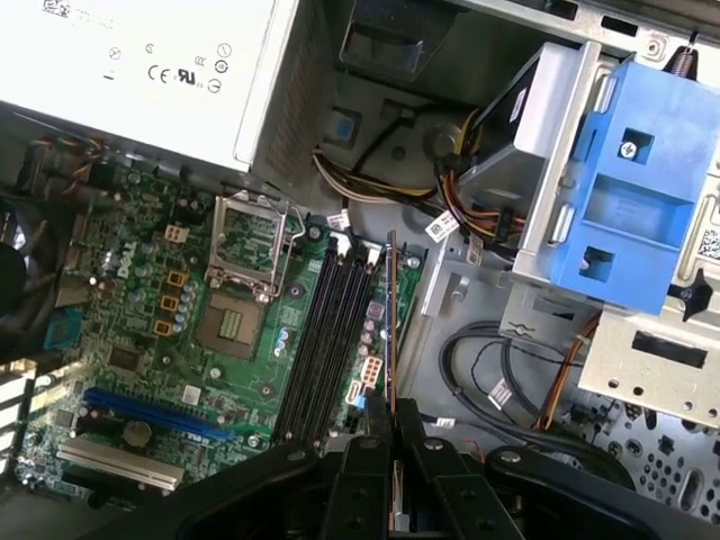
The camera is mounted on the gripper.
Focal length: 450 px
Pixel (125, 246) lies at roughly 31.3 cm from the camera.
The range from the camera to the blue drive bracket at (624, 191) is 16.0 cm.
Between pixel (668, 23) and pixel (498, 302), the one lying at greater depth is pixel (498, 302).
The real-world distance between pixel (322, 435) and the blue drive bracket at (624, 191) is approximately 24.6 cm.
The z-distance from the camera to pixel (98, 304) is 31.7 cm.
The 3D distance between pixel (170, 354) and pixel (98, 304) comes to 6.3 cm.
